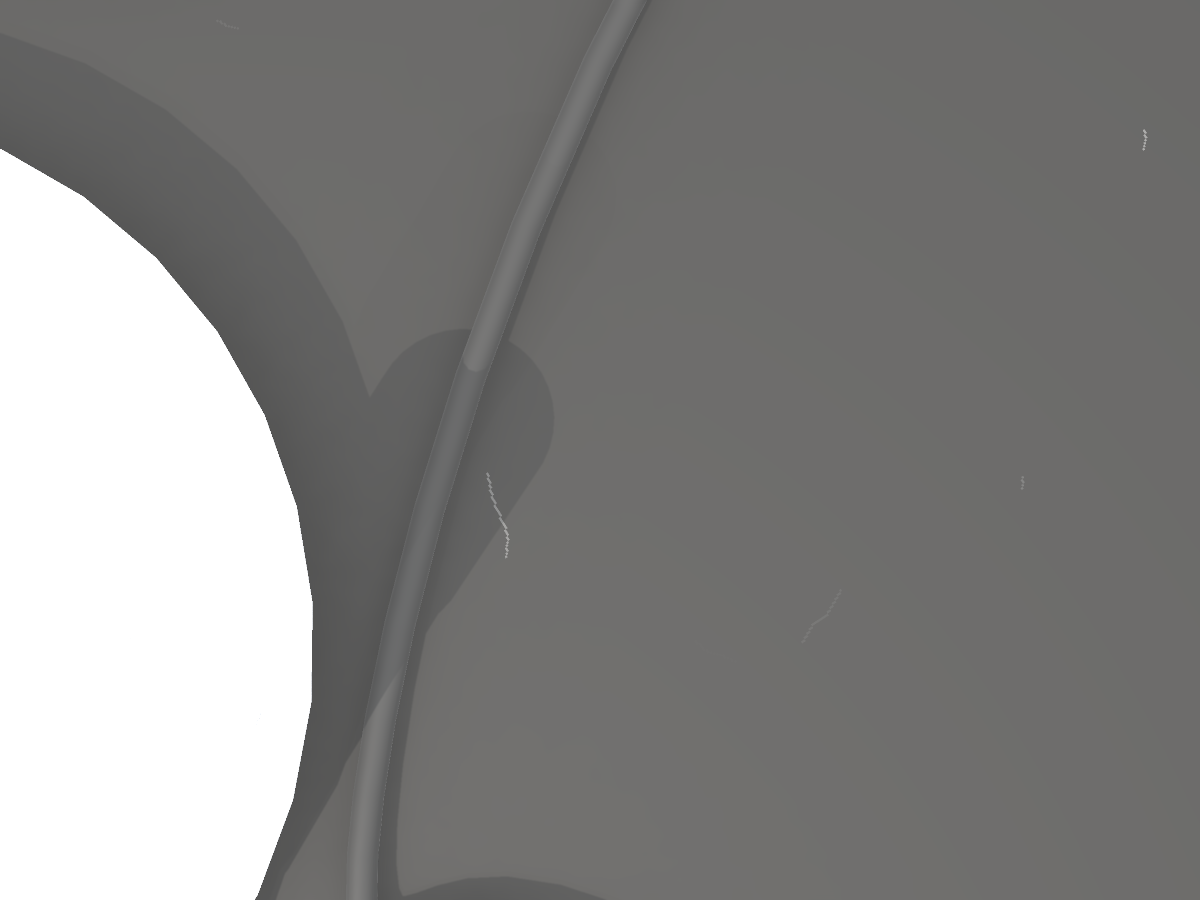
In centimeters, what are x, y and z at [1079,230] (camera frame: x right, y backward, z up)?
(10.1, -44.3, 4.6)

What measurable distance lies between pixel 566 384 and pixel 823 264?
0.195 ft

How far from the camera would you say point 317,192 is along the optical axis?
444 mm

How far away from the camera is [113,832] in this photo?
423 mm

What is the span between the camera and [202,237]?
44.3 centimetres

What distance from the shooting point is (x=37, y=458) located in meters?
0.434

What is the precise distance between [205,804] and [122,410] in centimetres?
8.1

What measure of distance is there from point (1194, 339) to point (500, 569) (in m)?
0.152

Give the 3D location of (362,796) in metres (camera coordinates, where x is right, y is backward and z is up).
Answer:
(-0.048, -0.427, -0.070)

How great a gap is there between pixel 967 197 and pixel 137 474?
7.13 inches

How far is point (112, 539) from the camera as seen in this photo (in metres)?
0.430

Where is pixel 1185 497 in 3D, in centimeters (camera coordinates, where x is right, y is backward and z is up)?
(12.1, -43.8, -1.0)

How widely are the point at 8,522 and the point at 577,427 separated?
119mm

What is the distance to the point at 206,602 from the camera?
0.424 metres

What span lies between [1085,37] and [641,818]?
7.42 inches

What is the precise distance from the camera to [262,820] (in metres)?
0.416

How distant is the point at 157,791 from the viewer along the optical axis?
16.62 inches

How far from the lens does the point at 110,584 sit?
43.0 cm
